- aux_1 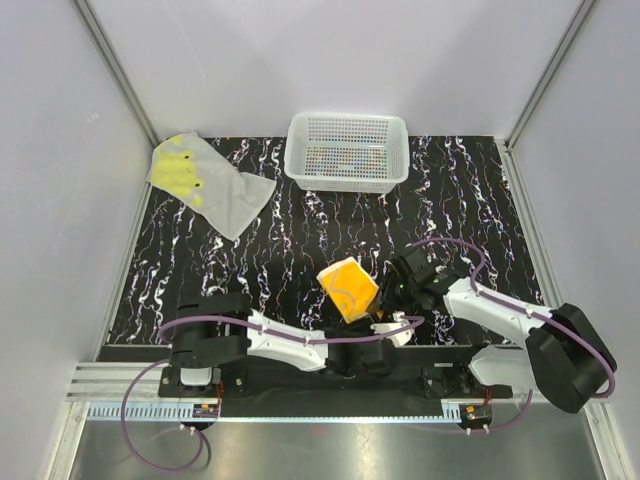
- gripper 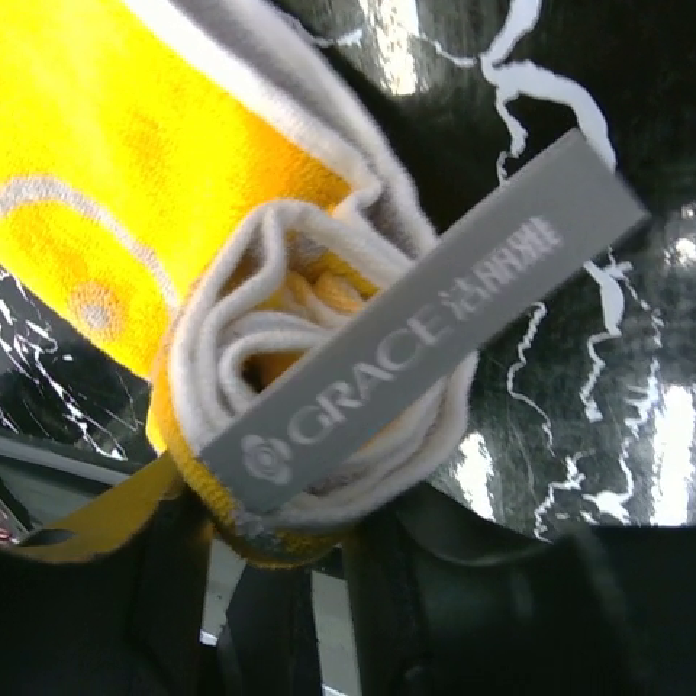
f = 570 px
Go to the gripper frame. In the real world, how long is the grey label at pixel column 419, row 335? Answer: 79 mm
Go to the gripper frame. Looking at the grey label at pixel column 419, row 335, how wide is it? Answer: 16 mm
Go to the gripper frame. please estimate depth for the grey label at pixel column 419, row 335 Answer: 88 mm
